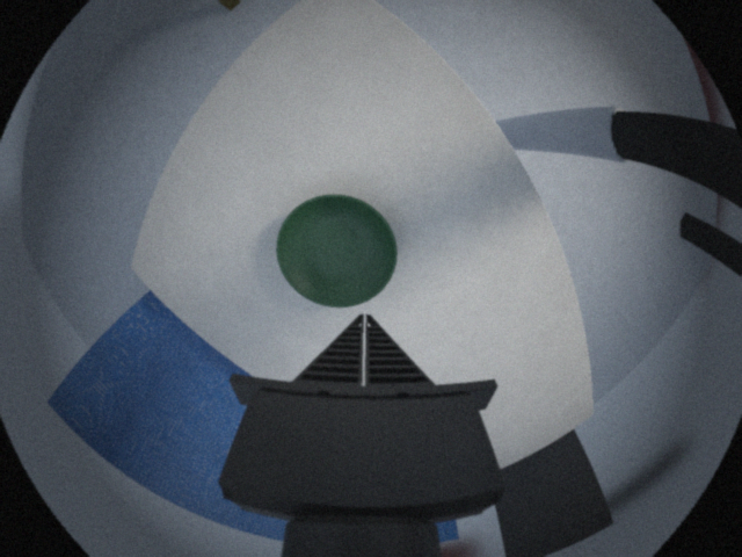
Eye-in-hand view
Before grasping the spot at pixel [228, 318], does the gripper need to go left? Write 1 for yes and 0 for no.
1
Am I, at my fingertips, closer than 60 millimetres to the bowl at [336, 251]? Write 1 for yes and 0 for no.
0
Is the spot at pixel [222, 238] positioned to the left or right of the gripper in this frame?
Left
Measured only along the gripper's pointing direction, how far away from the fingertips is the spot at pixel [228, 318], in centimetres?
~14.8 centimetres
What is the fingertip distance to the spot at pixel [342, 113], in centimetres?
~21.0 centimetres
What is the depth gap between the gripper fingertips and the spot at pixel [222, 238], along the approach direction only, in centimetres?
~14.0 centimetres
